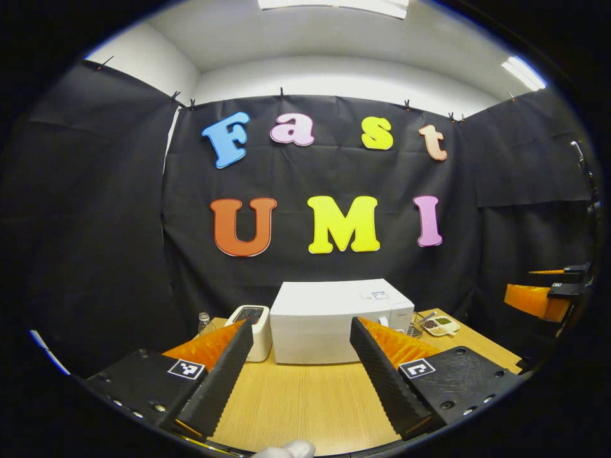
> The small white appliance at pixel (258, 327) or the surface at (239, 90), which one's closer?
the small white appliance at pixel (258, 327)
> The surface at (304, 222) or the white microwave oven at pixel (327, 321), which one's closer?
the white microwave oven at pixel (327, 321)
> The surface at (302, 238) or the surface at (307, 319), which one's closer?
the surface at (307, 319)
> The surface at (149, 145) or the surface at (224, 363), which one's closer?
the surface at (224, 363)
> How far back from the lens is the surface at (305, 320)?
0.459 metres
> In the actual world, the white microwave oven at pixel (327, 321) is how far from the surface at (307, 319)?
0.050 metres
